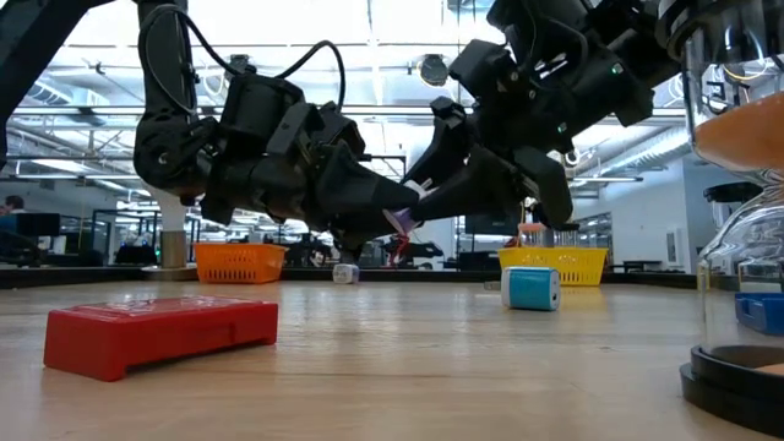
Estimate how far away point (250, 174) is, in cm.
36.5
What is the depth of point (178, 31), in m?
0.405
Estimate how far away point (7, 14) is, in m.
0.381
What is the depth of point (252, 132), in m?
0.380
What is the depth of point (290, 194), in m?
0.347
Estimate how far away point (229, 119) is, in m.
0.398
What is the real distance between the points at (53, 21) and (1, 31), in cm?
4.2
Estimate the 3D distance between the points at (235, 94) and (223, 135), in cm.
4.4
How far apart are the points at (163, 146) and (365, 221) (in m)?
0.194
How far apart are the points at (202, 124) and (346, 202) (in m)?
0.164
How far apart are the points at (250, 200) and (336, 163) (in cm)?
10.0
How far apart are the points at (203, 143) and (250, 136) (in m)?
0.043
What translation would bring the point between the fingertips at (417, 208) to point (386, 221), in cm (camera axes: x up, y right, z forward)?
-1.0, -2.6, 2.1
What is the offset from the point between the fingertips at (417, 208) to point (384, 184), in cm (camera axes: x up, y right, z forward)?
2.0, -2.7, -1.0
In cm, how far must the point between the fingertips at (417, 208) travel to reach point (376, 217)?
4.5
